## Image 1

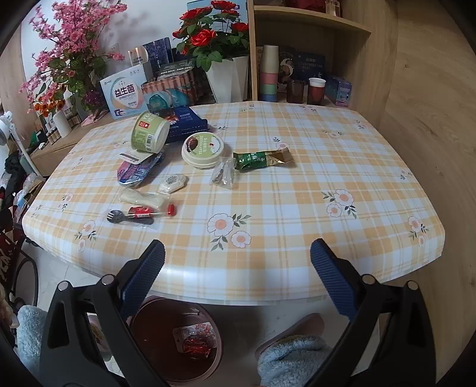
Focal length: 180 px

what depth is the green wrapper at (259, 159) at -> 32.8 cm.
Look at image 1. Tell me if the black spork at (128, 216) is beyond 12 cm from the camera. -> Yep.
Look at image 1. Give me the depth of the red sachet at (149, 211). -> 27.5 cm.
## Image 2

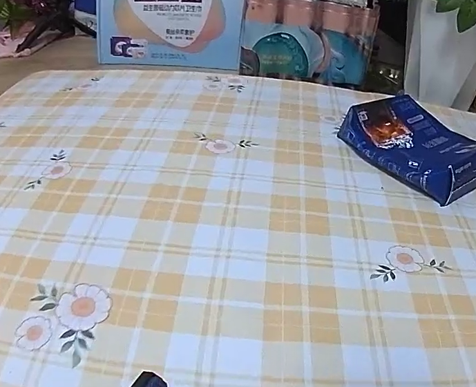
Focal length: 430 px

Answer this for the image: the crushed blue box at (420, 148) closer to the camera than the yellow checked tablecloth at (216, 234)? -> Nope.
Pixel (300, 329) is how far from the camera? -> 25.4 cm.
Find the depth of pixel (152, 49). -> 71.9 cm.
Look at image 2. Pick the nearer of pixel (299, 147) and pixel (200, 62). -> Pixel (299, 147).
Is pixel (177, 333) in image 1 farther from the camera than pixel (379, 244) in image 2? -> Yep.
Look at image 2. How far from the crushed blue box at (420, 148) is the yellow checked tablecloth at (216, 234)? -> 25.7 cm.
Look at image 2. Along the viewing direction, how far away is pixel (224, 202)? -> 36.0 cm.
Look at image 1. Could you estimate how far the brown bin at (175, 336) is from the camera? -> 48.6 cm.
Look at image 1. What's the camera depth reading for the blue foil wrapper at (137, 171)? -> 33.3 cm.
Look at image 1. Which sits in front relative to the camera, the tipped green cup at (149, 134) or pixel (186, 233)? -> Pixel (186, 233).
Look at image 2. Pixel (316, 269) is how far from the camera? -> 29.8 cm.
